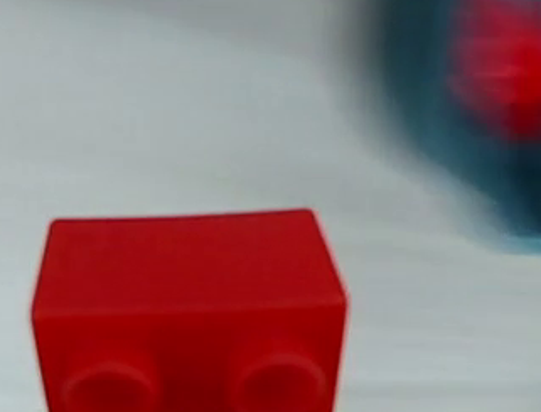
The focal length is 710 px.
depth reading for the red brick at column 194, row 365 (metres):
0.069
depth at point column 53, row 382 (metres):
0.069
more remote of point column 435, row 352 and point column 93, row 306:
point column 435, row 352
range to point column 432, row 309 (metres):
0.282
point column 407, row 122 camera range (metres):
0.189
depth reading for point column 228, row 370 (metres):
0.070
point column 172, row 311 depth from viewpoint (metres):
0.067
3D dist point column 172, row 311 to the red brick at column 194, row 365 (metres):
0.007
